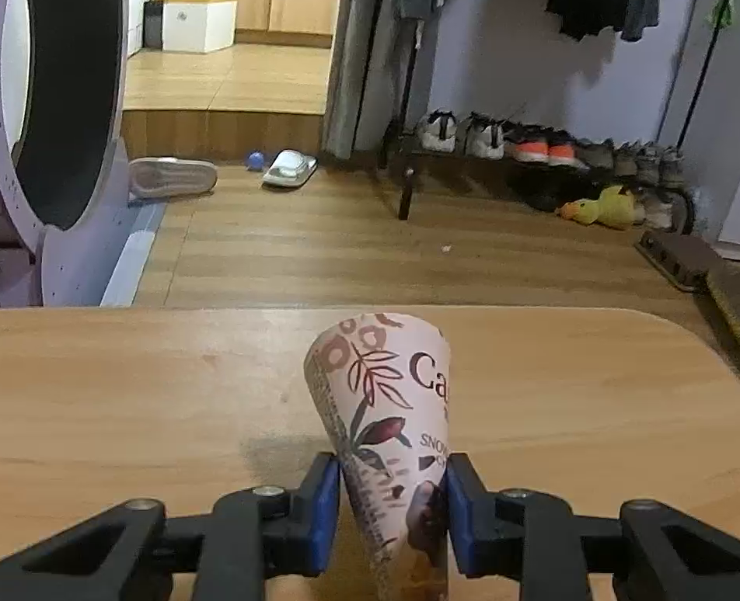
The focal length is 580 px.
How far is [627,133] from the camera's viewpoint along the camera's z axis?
194.1 centimetres

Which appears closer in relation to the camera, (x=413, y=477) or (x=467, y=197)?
(x=413, y=477)

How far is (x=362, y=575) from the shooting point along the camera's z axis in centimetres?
16.3

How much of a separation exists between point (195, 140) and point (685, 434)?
6.167ft

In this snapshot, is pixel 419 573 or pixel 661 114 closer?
pixel 419 573

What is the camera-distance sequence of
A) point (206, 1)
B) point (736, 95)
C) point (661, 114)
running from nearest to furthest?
1. point (736, 95)
2. point (661, 114)
3. point (206, 1)

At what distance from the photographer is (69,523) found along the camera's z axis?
161 millimetres

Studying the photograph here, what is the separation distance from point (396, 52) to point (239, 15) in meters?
1.82

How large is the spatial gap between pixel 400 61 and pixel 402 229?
1.711ft

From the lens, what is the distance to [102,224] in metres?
1.29

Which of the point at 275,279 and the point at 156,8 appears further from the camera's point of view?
the point at 156,8

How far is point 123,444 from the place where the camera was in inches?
7.60

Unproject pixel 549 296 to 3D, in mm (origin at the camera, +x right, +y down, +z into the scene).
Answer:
(441, -13, 1379)

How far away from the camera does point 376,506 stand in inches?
5.37

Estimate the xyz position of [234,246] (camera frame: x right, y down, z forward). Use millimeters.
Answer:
(-331, -133, 1390)

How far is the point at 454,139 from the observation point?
1.65 meters

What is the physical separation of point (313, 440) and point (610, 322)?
7.44 inches

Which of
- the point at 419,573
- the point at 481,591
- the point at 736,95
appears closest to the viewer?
the point at 419,573

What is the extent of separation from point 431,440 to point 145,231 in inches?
55.25

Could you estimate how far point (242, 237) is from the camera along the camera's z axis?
1436mm

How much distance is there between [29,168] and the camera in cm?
125.0

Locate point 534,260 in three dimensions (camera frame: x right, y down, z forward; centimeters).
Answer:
(44.5, -11.1, 153.1)

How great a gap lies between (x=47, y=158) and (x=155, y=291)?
49.8 cm
